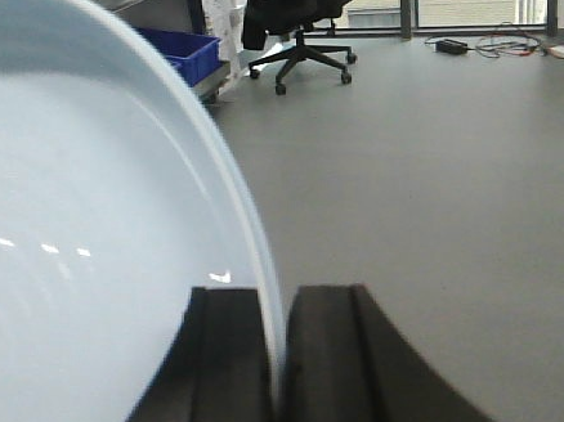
> Locate a pale blue-white plate and estimate the distance from the camera (m).
(31, 233), 0.170 m
> Tell me the distance between the camera and the spot at pixel (195, 335). (in m)
0.100 m from the camera.
